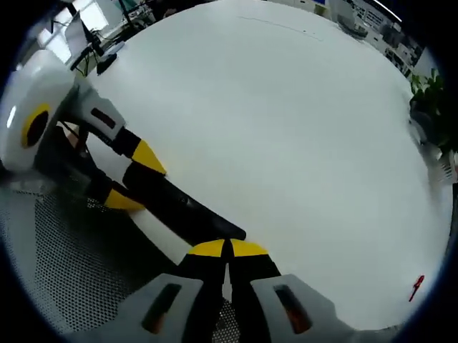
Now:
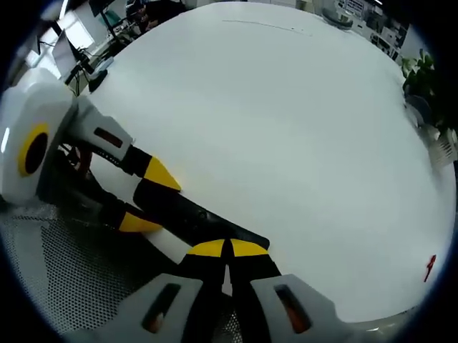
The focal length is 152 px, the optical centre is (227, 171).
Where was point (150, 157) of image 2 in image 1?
[139, 140]
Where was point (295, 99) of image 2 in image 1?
[293, 99]
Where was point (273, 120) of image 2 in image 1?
[267, 116]
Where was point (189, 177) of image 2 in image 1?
[177, 163]
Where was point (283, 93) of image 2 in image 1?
[282, 92]
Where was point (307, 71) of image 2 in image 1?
[311, 73]
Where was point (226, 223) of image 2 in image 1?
[206, 211]
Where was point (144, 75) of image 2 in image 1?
[150, 62]
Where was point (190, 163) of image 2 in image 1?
[180, 150]
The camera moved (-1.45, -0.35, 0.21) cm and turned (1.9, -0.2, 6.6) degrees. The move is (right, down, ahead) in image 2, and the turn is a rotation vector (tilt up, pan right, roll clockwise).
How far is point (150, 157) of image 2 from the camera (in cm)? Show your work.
In image 1: (139, 140)
Lens distortion: too large to triangulate
Depth ≈ 11.7 cm
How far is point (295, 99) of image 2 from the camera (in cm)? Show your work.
In image 1: (293, 99)
Lens distortion: too large to triangulate
Depth ≈ 17.4 cm
